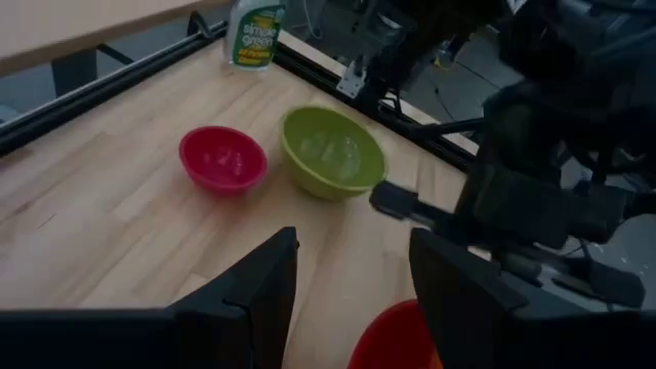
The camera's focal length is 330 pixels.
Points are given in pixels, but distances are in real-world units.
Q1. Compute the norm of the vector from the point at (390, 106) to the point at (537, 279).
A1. 672 millimeters

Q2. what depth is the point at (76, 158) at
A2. 411 millimeters

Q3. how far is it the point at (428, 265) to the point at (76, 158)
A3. 474 millimeters

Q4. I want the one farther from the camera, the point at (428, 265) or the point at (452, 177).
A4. the point at (452, 177)

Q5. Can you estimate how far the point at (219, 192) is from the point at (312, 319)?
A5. 204 millimeters

